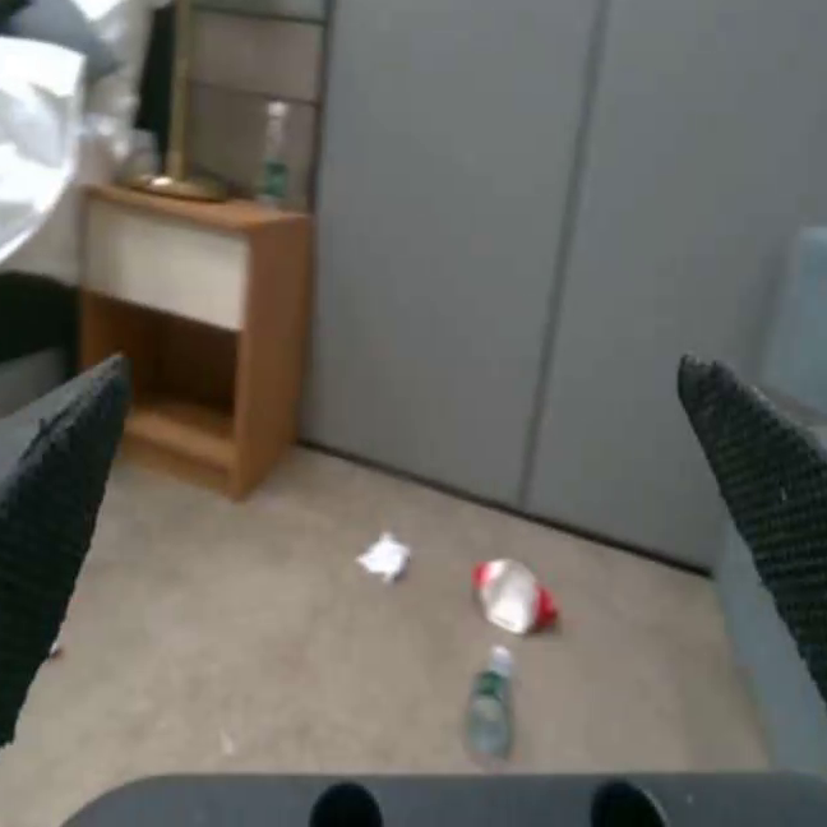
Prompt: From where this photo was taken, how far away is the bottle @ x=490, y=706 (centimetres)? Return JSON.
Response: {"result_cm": 81}

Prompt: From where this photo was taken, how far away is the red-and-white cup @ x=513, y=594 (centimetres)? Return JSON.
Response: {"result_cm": 104}

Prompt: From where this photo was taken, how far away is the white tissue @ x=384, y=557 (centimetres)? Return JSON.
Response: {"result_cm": 115}

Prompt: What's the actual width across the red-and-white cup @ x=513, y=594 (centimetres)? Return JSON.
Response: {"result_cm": 11}

